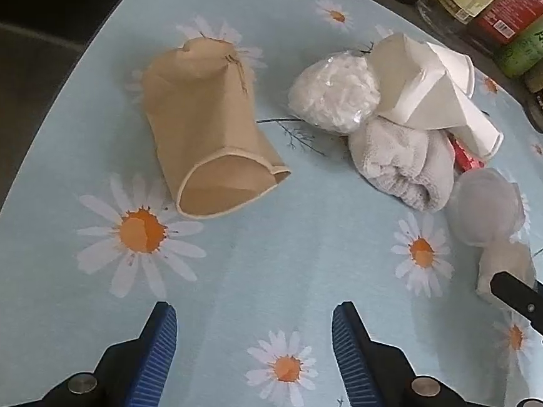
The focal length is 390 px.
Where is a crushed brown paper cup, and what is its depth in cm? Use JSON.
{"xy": [211, 135], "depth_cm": 15.2}
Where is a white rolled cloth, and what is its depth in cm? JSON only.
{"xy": [405, 167], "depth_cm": 22.4}
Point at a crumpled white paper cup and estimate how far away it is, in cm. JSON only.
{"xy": [424, 91], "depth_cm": 20.3}
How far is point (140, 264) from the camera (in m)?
0.184
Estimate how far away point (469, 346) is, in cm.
24.5
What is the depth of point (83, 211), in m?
0.181
